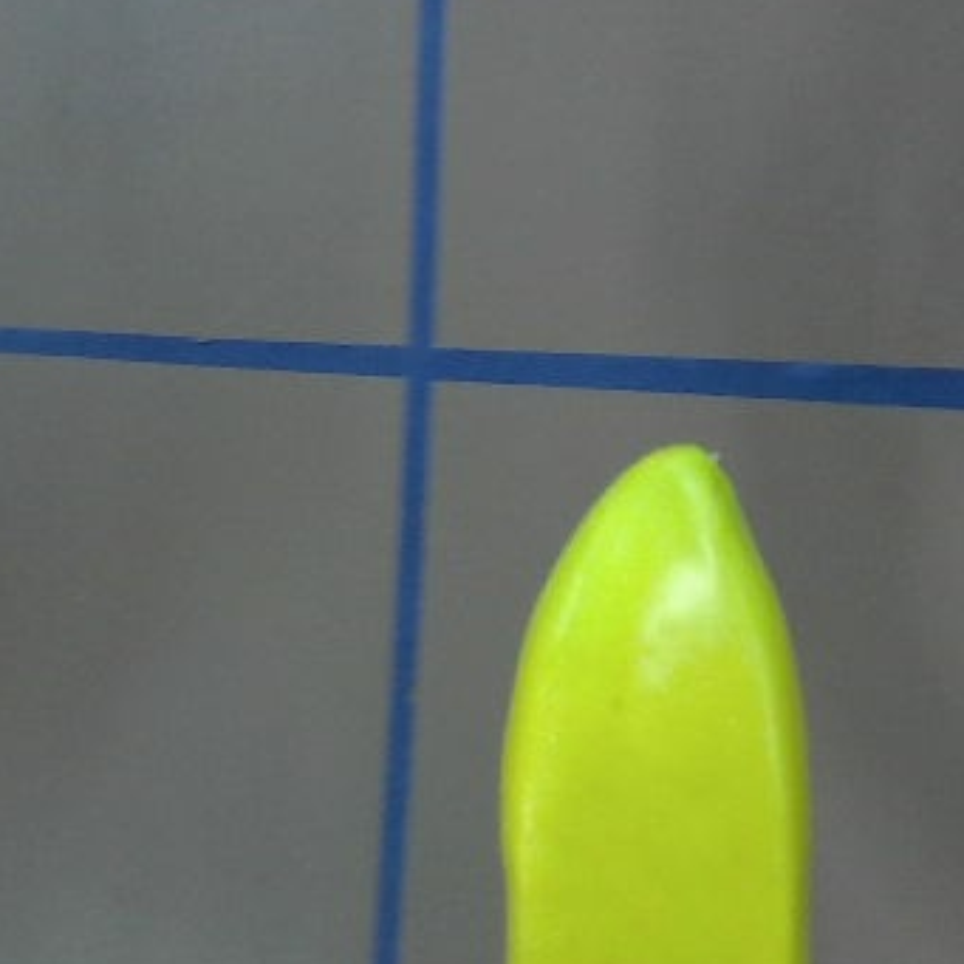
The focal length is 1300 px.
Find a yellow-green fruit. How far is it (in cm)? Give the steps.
Location: (657, 801)
Opposite edges: (503, 808), (806, 803)
Apparent span = √((806 − 503)² + (808 − 803)²) = 303 px
True span ≈ 3.3 cm
Depth = focal length × true span / apparent span = 1300 × 3.3 / 303 = 14.2 cm
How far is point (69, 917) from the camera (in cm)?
49.1
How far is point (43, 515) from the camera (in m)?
0.50
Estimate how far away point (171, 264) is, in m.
0.47
